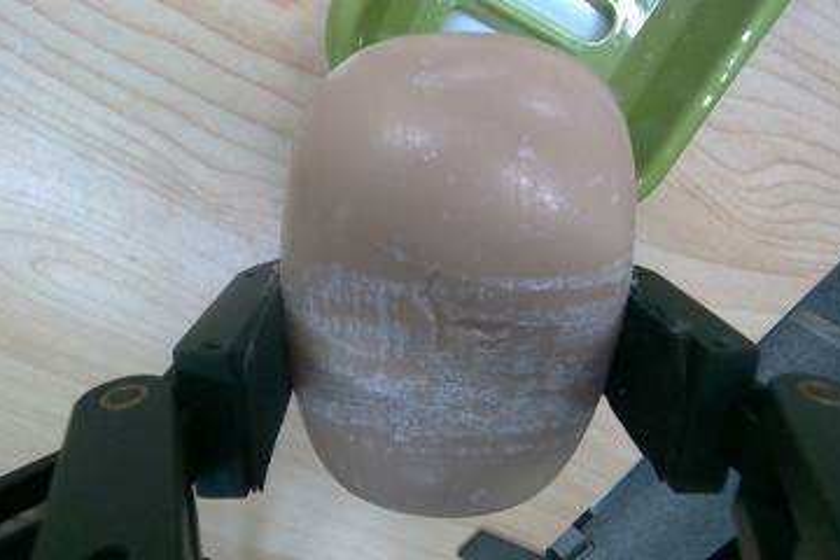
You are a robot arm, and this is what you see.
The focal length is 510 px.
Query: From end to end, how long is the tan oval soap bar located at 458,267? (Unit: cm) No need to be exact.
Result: Approx. 8 cm
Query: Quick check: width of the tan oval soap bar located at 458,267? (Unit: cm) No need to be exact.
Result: Approx. 5 cm
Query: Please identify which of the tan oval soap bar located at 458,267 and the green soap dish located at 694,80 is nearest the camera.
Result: The tan oval soap bar
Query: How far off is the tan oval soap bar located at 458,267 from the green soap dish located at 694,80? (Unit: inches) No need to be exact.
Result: Approx. 4 in
